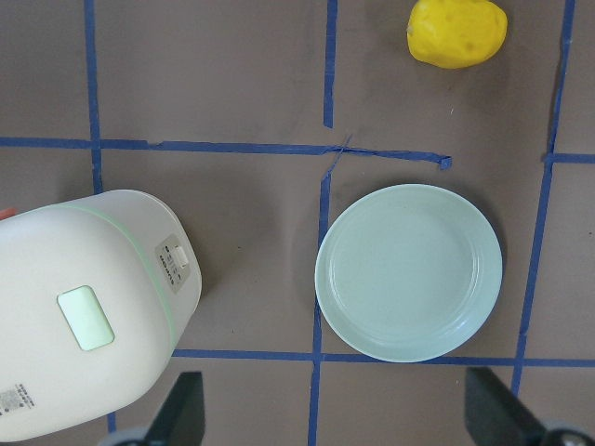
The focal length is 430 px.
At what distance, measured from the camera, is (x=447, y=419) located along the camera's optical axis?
0.519 m

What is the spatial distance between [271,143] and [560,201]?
319 millimetres

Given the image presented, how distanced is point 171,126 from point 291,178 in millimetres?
137

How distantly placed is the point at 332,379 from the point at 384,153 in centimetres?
26.9

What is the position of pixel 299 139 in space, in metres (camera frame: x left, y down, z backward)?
(0.003, -0.085, -0.452)

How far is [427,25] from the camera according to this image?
0.383 meters

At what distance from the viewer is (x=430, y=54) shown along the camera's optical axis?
0.400 metres

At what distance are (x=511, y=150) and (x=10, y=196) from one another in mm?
542

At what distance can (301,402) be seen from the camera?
20.24 inches

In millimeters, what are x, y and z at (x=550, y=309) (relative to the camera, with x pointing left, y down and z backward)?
(-284, 103, -491)

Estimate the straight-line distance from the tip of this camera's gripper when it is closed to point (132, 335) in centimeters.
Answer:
19.6

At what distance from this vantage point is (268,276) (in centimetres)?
48.2

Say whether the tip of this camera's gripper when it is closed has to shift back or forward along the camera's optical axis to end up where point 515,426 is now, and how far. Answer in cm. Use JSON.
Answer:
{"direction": "back", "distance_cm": 4.8}

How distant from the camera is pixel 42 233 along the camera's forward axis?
29.0 cm

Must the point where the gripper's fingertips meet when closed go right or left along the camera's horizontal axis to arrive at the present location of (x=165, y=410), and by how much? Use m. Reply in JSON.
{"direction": "left", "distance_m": 0.049}

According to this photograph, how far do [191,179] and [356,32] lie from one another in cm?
22.8

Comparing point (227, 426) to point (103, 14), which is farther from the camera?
point (227, 426)

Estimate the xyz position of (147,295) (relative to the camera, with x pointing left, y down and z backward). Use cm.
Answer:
(11.3, 5.4, -31.1)

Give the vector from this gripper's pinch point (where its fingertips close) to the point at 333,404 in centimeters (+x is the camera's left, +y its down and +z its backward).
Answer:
(-2.5, 16.1, -35.5)

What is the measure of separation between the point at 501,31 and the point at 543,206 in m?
0.193

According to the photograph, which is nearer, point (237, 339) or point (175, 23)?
point (175, 23)

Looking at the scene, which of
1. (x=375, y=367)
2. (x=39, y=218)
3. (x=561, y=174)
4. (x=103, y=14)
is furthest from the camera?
(x=375, y=367)

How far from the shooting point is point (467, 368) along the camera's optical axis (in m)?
0.505

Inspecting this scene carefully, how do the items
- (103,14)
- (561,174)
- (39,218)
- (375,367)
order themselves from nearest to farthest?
(39,218) < (103,14) < (561,174) < (375,367)

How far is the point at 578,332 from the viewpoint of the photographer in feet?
1.628

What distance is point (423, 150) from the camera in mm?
454
